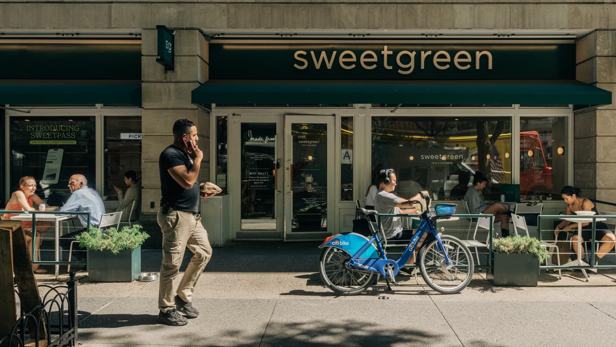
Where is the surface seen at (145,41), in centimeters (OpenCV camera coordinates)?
(-304, -246, 898)

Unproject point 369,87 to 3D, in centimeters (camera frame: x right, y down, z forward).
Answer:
(114, -159, 889)

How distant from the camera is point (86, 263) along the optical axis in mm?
6625

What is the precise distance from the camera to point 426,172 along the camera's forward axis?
10.0 metres

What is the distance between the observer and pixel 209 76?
380 inches

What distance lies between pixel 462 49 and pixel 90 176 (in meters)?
8.03

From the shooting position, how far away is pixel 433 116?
32.9ft

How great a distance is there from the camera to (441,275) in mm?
6250

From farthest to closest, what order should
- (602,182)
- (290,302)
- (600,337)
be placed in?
(602,182), (290,302), (600,337)

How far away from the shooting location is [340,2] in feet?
29.8

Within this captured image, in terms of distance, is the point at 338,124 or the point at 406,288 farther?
the point at 338,124

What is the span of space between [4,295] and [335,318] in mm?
3033

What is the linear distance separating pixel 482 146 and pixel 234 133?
17.0 ft

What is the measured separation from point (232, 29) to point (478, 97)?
472cm

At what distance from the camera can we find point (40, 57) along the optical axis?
31.4 feet

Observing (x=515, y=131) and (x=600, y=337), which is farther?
(x=515, y=131)

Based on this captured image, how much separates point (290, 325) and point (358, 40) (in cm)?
643

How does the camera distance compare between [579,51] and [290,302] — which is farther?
[579,51]

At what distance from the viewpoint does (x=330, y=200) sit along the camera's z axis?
33.0 feet

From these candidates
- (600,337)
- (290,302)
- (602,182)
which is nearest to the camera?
(600,337)

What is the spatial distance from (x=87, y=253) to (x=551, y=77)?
29.1 ft

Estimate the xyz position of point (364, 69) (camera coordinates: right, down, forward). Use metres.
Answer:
(1.13, -2.07, 9.55)

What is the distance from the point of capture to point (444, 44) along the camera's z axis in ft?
31.3
